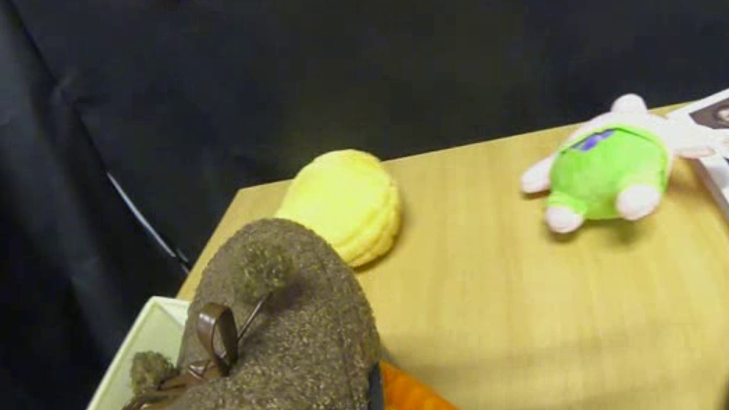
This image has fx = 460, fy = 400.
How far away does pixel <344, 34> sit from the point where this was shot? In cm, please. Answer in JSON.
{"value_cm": 64.8}
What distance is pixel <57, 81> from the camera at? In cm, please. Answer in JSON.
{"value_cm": 74.6}
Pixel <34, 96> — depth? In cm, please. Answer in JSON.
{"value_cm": 69.5}
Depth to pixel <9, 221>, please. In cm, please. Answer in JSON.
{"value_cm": 65.1}
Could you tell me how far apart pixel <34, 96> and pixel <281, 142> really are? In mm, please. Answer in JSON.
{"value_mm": 518}
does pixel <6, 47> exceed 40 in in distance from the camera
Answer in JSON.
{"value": false}
